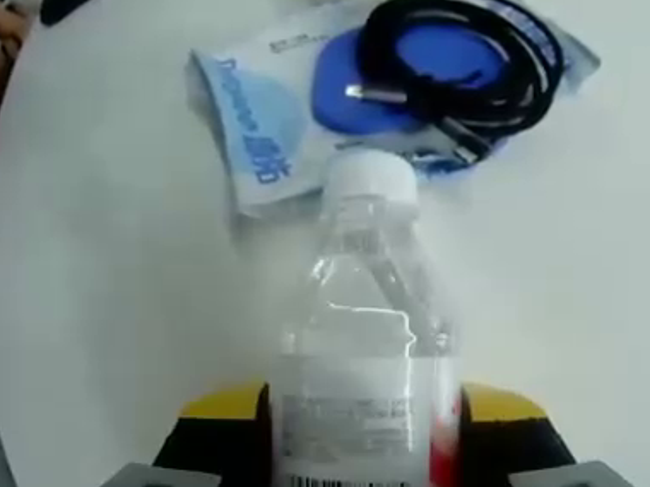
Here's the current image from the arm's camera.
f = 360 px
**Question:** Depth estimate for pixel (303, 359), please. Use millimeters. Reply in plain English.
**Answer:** It's 83 millimetres away.

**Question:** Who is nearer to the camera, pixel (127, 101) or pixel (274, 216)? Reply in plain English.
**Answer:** Pixel (274, 216) is closer to the camera.

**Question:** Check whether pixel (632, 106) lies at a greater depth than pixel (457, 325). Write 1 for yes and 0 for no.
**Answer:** 1

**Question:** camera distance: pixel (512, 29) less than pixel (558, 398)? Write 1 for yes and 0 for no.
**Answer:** 0

